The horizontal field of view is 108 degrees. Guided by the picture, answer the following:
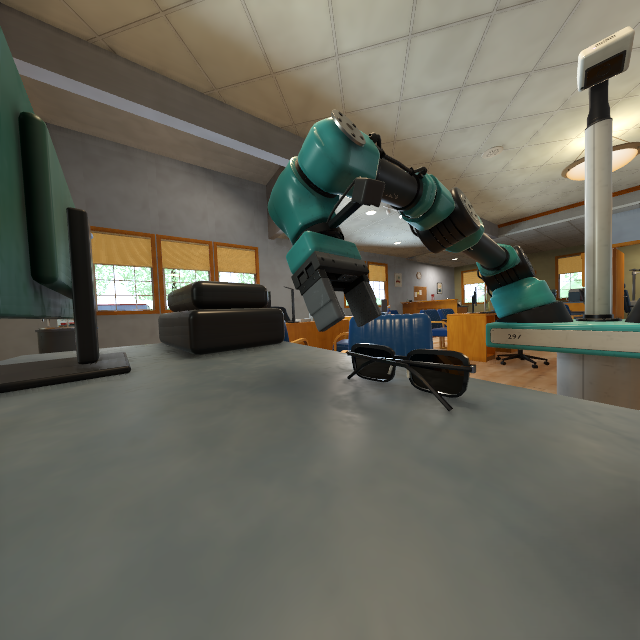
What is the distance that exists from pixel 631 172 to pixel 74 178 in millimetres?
9883

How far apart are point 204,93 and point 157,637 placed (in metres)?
3.525

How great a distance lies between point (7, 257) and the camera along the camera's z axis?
0.212 meters

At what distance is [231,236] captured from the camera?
544.5 centimetres

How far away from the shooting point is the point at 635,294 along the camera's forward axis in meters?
6.965

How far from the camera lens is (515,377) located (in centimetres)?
278.6

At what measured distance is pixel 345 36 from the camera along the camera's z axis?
6.301ft

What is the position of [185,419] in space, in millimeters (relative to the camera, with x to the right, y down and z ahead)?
(-111, 82, 189)

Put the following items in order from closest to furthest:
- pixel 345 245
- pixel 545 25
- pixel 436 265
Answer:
pixel 345 245, pixel 545 25, pixel 436 265

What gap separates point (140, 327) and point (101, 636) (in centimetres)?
563.9

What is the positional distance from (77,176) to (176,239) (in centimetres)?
168.0

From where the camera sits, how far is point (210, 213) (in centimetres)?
519.0

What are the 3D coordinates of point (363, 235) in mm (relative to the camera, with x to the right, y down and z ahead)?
(1171, -2275, 6178)

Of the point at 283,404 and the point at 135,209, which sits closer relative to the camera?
the point at 283,404

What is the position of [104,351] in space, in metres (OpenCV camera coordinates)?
(-0.584, 0.085, 0.622)

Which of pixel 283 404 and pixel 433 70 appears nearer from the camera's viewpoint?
pixel 283 404

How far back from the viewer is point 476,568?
0.241 feet

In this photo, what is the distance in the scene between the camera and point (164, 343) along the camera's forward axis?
0.714 m

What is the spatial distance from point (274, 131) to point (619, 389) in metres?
3.571

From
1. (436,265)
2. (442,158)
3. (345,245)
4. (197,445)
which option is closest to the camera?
(197,445)

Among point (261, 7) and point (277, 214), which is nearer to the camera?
point (277, 214)

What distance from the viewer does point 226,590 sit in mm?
70

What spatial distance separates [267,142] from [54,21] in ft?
5.656
